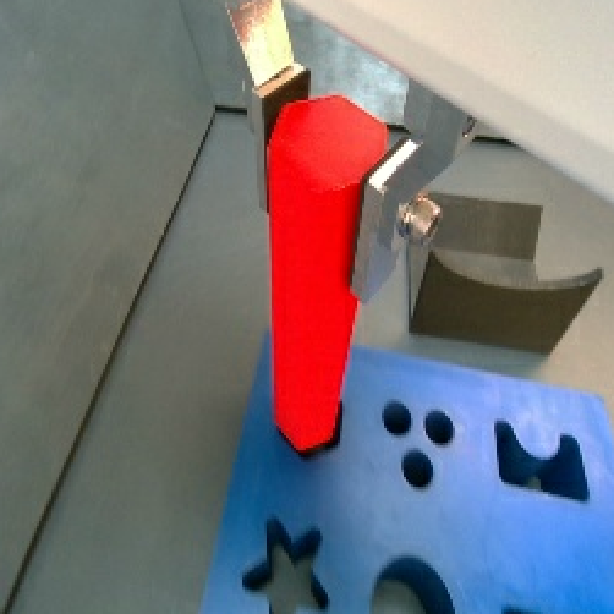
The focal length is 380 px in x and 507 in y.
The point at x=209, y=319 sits 0.34 m from the camera.
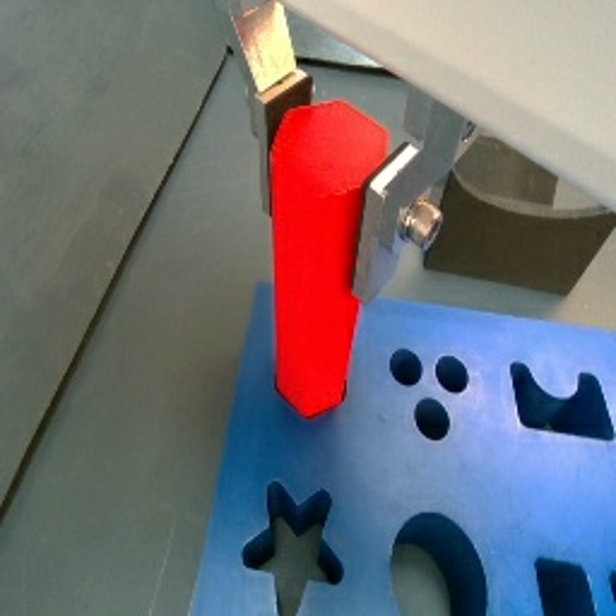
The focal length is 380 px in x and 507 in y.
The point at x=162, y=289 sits 0.31 m from the camera.
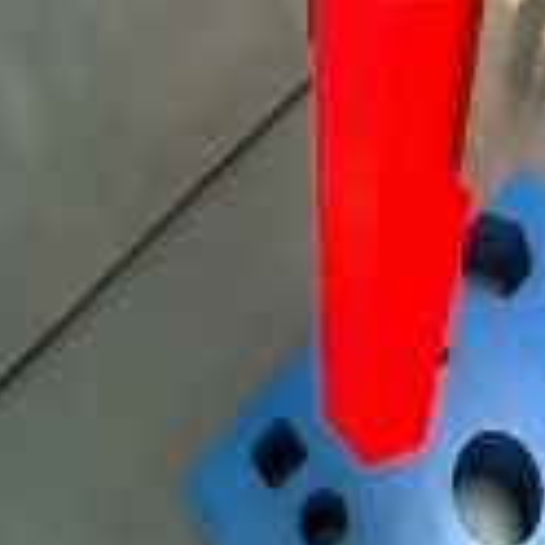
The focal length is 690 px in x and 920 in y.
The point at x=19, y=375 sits 0.43 m from the camera.
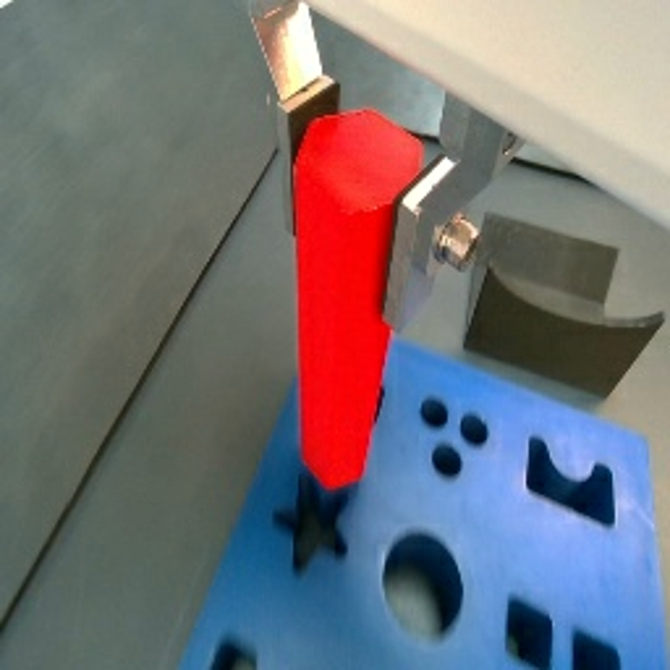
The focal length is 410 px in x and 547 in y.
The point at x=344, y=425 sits 0.18 m from the camera.
